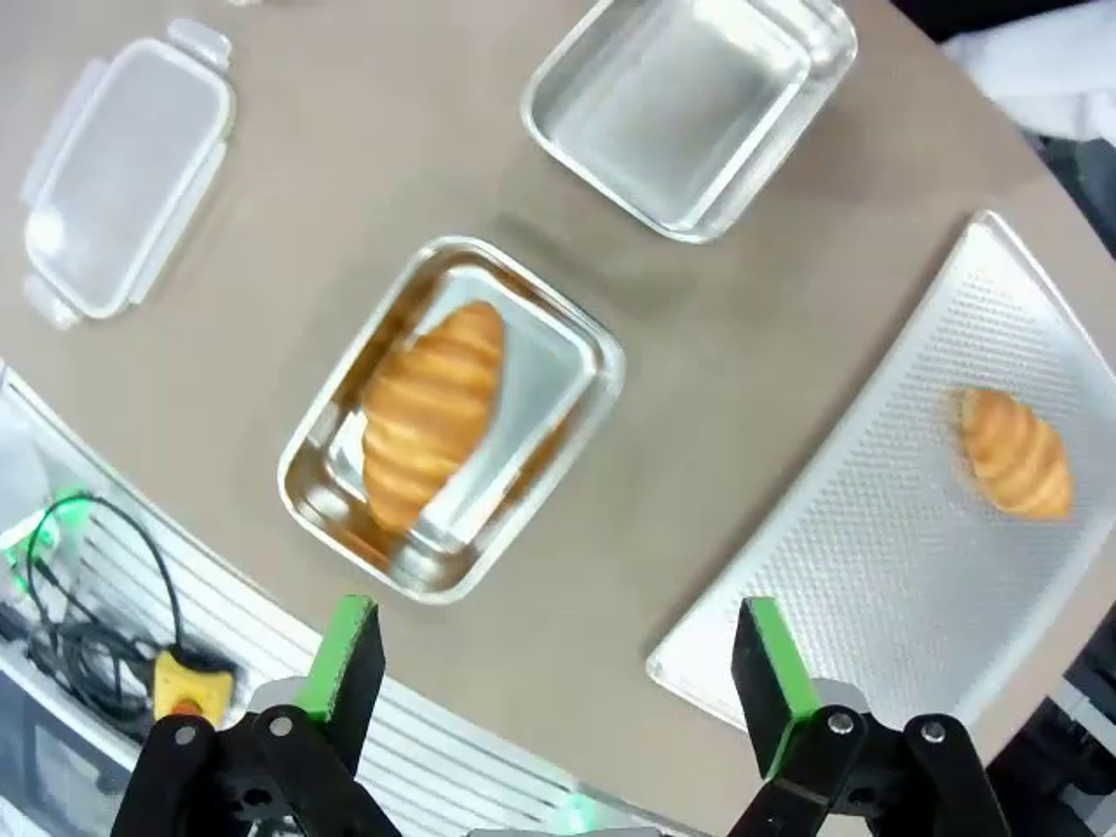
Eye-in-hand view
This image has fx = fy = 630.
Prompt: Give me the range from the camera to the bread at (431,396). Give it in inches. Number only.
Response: 13.2

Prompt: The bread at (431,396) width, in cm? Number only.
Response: 7.0

